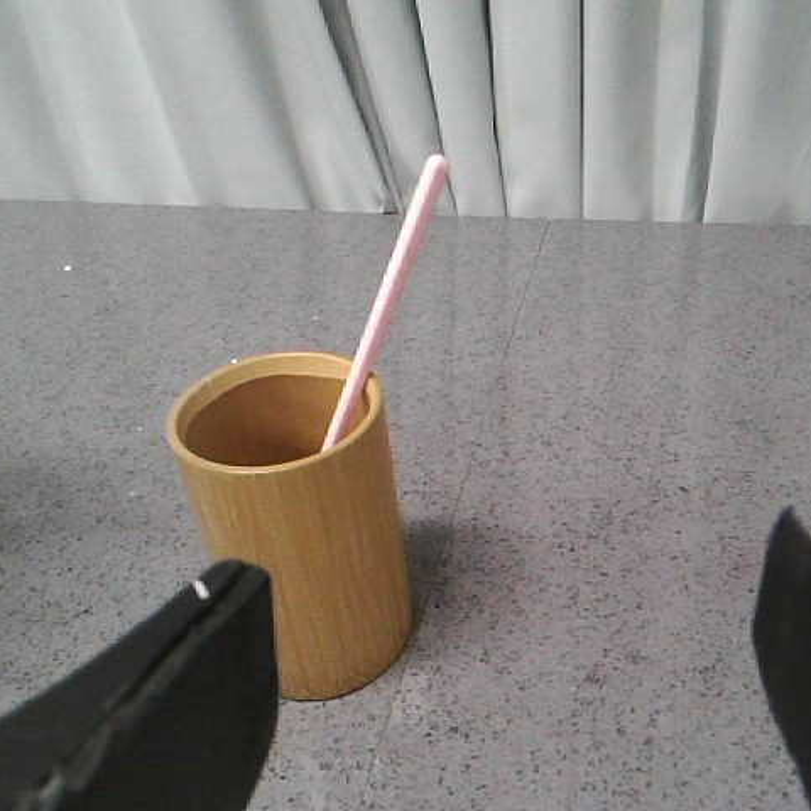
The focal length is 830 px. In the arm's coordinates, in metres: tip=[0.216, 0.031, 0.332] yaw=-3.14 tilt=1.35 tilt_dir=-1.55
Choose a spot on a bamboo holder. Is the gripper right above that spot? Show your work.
Bamboo holder: pixel (304, 514)
Where the gripper would land: below the image
Error right in the image ≈ -0.083 m
Error up in the image ≈ 0.150 m
Image right, in the arm's axes = (cos(yaw), sin(yaw)) = (cos(-3.14), sin(-3.14)) = (-1.000, -0.002)
Image up, in the arm's axes = (-sin(yaw), cos(yaw)) = (0.002, -1.000)
Move = error right · image right + error up · image up = -0.083 · (-1.000, -0.002) + 0.150 · (0.002, -1.000) = (0.083, -0.150) m
New position = tip + move = (0.216, 0.031) + (0.083, -0.150) = (0.299, -0.119) m
Length of the move = √(0.083² + (-0.150)²) = 0.171 m
Lined up (within 0.02 m)? 0.171 ≥ 0.02, so no
